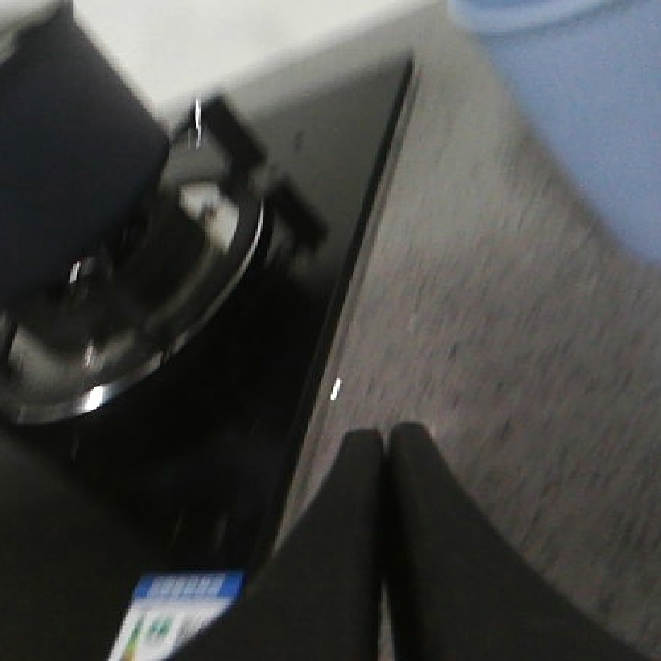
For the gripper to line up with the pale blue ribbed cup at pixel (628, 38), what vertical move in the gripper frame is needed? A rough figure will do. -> up by 0.06 meters
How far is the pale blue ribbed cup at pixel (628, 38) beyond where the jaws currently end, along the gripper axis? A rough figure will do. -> approximately 0.09 meters
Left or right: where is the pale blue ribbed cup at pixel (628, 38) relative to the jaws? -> right
